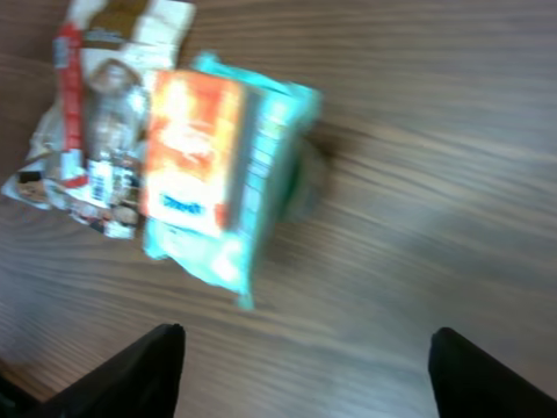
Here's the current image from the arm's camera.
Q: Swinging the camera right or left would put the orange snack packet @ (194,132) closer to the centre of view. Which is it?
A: left
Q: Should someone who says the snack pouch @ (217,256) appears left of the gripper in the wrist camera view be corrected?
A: no
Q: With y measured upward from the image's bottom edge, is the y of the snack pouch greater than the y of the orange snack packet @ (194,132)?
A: no
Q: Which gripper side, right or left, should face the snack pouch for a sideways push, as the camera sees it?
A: left
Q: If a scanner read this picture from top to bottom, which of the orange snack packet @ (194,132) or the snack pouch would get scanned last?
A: the snack pouch
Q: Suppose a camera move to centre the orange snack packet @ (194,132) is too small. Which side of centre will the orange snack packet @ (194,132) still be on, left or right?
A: left
